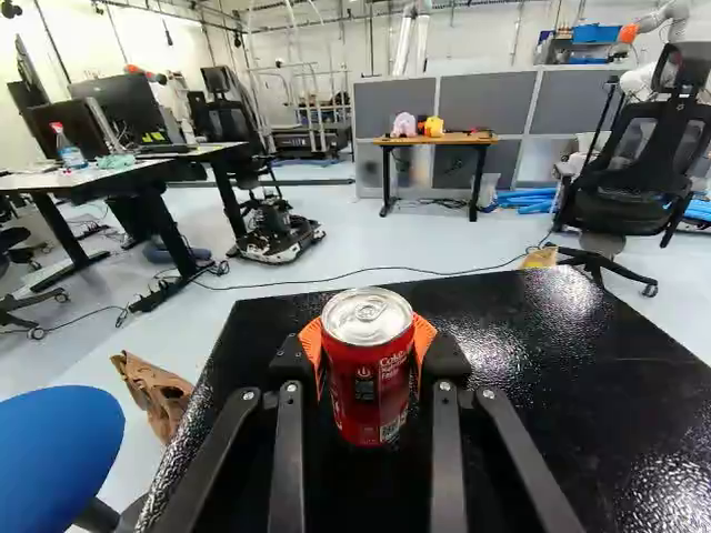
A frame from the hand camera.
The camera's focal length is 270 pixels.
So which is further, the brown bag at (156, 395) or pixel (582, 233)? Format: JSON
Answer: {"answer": "pixel (582, 233)"}
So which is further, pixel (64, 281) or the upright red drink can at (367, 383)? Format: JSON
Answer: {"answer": "pixel (64, 281)"}
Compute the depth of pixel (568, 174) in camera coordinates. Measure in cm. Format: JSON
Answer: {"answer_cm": 150.0}
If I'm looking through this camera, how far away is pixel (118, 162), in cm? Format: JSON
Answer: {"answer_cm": 134.9}
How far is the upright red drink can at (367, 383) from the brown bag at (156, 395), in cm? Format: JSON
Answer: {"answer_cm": 98.1}
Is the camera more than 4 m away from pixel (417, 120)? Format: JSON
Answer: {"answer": false}
